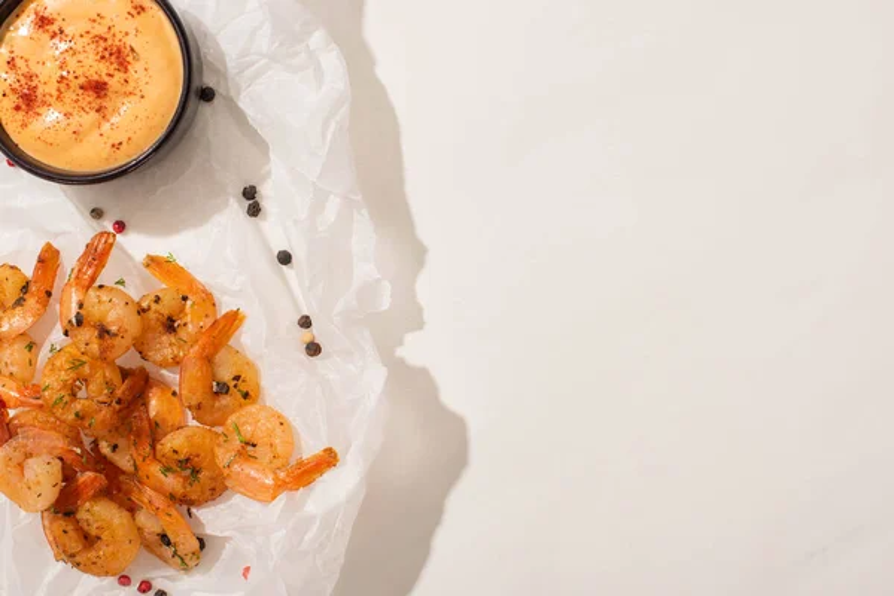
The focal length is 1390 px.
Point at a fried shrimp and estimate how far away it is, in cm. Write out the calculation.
Location: (99, 306)
Edges: (88, 243), (108, 361)
Size in the image = √((108 - 88)² + (361 - 243)²) = 120 px
Physical size ≈ 4.2 cm
Depth = focal length × physical size / size in the image = 1390 × 4.2 / 120 = 48.6 cm
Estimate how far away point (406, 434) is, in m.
0.525
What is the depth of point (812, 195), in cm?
52.8
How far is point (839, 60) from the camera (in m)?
0.527
